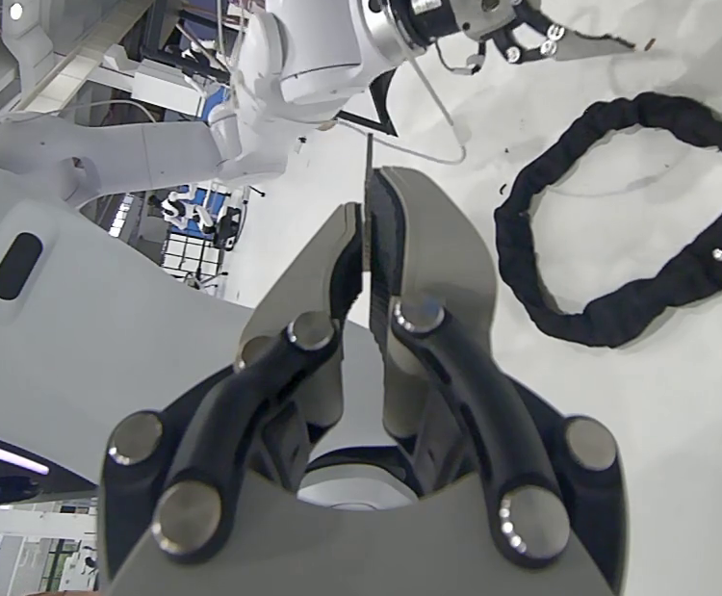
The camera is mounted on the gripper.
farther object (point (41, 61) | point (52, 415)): Point (41, 61).
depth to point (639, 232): 31.7 cm.
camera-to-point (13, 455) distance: 37.2 cm.
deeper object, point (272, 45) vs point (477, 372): Point (272, 45).
